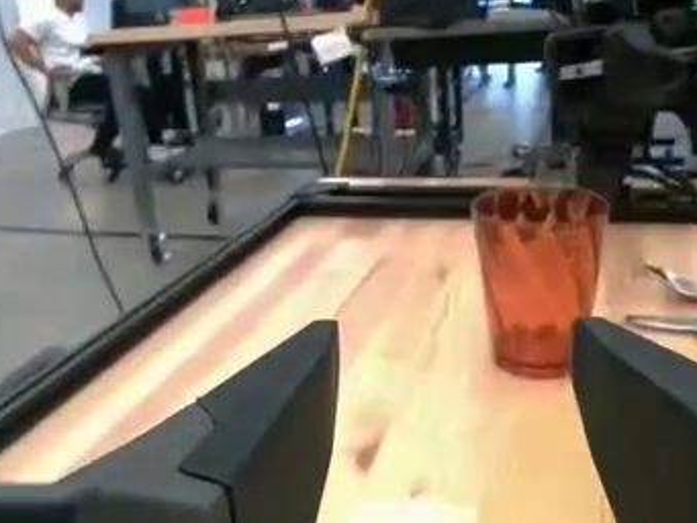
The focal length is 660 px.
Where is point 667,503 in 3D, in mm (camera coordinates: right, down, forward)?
(37, 28, 76)

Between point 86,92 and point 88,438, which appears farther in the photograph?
point 86,92

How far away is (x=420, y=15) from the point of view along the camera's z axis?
39.78 inches

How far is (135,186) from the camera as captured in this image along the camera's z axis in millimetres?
3173

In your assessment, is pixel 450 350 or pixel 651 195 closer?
pixel 450 350

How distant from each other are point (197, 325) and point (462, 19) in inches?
26.46

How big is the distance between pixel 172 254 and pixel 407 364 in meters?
2.80

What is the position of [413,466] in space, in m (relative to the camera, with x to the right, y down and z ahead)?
(0.037, 0.115, 0.372)

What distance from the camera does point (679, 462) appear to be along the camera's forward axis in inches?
2.83

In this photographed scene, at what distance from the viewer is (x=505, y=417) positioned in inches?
15.92

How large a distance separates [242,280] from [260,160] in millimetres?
2524

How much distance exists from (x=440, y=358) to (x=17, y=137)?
600.5cm

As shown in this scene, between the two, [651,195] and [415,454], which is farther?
[651,195]

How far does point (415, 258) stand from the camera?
2.188 feet

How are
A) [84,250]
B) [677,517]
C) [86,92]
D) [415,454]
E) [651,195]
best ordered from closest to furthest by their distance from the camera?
1. [677,517]
2. [415,454]
3. [651,195]
4. [84,250]
5. [86,92]

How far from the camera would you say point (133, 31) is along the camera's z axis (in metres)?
2.73

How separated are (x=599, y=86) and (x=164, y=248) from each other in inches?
113.75

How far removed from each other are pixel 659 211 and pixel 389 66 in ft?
1.84

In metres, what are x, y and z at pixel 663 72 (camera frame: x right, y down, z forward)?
(0.226, -0.135, 0.452)

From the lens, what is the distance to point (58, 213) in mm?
3849

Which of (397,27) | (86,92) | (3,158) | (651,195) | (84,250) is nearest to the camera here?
(651,195)

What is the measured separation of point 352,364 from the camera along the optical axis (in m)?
0.48

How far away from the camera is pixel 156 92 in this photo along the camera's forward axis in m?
3.86
